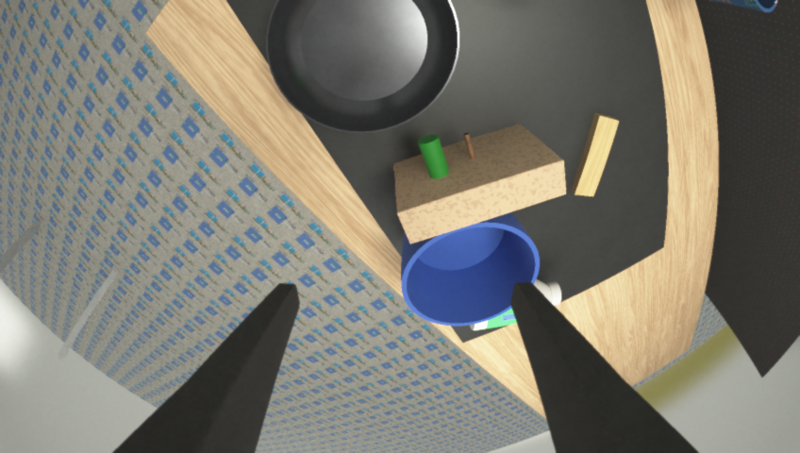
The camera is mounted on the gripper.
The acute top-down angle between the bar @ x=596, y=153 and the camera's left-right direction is 85 deg.
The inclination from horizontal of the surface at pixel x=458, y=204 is 0 deg.
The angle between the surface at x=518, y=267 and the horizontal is 86 deg.
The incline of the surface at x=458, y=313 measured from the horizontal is 88 deg.
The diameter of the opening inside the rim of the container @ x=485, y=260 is 11.9 cm.
